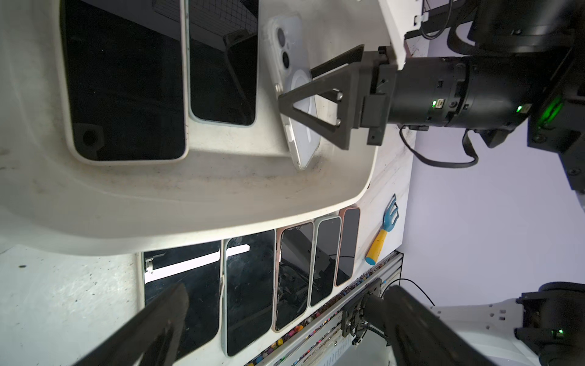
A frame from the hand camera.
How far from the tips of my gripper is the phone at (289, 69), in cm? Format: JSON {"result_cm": 22.1}
